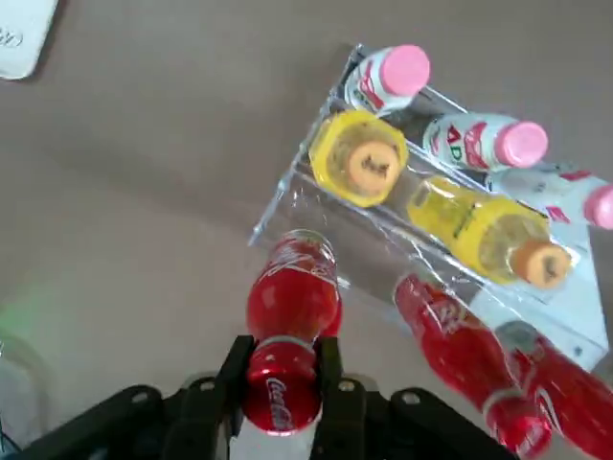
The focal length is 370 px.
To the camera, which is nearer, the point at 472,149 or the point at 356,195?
the point at 356,195

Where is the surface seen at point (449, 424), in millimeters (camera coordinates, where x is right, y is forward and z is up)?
(35, 91, -47)

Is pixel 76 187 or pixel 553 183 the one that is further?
pixel 76 187

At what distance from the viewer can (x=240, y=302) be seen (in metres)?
0.567

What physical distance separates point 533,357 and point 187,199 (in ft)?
1.508

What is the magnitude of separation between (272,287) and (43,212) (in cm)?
50.5

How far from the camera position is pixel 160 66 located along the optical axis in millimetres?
482

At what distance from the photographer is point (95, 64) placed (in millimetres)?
481

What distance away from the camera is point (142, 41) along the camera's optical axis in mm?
474

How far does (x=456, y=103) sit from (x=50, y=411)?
799 millimetres

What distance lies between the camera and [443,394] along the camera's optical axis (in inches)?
24.05

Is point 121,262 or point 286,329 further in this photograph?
point 121,262

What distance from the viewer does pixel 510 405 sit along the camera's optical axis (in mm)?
208

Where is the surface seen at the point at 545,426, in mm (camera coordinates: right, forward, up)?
(130, 202, -105)

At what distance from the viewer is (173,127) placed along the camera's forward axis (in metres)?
0.502

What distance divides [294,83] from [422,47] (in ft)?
0.563

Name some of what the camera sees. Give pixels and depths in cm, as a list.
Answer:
- Coca-Cola bottle [292, 298]: 17.6 cm

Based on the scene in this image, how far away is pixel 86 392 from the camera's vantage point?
61.1cm
